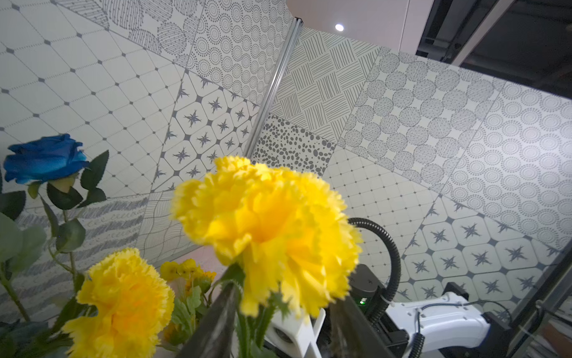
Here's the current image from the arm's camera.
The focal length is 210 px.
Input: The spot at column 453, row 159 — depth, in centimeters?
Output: 64.2
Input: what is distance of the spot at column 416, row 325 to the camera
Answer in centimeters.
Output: 32.3
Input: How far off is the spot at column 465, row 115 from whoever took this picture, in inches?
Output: 24.5
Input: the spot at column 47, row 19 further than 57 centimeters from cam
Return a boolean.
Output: false
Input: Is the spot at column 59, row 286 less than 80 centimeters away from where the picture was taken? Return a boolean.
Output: true
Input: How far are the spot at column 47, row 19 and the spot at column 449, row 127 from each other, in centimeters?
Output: 91.9
